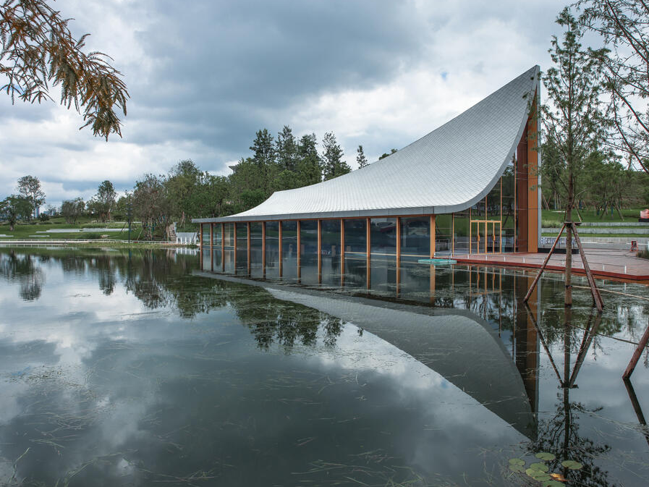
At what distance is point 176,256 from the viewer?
87.7 feet

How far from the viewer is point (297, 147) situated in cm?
6787

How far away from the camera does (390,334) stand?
6786mm

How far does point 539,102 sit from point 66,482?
10.6m

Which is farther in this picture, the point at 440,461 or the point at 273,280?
the point at 273,280

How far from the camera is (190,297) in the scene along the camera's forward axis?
10762 mm

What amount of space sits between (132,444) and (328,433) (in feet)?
4.97

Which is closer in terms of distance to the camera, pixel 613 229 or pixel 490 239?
pixel 490 239

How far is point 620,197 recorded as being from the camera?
54.2 meters

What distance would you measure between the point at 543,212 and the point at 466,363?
7202 centimetres

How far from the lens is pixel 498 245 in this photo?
22.1 meters

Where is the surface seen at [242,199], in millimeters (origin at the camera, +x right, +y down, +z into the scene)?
(-7859, -4238, 43179)

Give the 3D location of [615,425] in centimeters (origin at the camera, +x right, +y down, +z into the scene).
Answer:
(241, 151, 373)

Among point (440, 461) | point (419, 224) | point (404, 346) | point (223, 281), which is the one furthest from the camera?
point (419, 224)

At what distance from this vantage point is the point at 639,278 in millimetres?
12689

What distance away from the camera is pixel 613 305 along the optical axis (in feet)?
29.4

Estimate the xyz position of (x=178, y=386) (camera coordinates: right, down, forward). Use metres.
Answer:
(-1.51, 1.48, 4.65)

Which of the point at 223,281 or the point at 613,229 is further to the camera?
the point at 613,229

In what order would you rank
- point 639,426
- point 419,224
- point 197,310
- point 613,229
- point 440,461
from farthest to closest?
point 613,229
point 419,224
point 197,310
point 639,426
point 440,461

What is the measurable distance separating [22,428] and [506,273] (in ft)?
46.0

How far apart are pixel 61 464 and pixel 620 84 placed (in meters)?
6.95

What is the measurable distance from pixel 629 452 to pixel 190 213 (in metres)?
46.0

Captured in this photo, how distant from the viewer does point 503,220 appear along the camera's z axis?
22.1m
